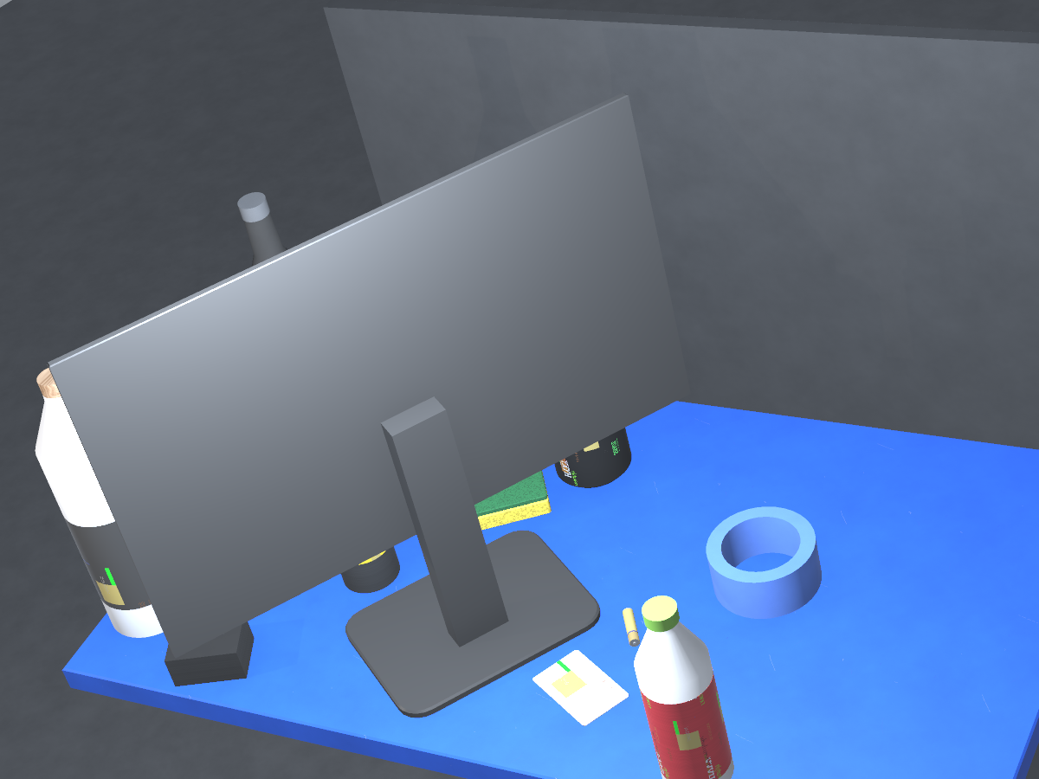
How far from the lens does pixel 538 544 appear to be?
2239mm

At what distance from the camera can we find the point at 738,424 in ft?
7.660

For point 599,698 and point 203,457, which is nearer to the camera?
point 203,457

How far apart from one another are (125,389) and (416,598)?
18.47 inches

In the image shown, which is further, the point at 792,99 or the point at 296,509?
the point at 792,99

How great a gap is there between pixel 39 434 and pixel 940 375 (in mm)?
1010

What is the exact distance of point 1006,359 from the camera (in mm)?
2455

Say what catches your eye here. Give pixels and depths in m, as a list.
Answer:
- block (214, 659): 2.176 m
- battery (631, 627): 2.120 m

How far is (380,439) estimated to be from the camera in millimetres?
2014

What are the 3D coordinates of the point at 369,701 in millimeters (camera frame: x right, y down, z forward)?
(-144, 299, 2131)

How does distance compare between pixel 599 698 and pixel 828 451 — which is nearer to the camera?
pixel 599 698

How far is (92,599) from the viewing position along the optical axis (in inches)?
145.67

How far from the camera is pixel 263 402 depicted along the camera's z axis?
1934mm

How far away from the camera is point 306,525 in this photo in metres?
2.022

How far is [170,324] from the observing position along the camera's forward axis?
6.073 feet

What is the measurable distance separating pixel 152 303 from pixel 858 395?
82.63 inches

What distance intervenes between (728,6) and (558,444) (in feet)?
9.325

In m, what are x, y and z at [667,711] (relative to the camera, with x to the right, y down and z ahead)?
(0.125, 0.273, 1.886)
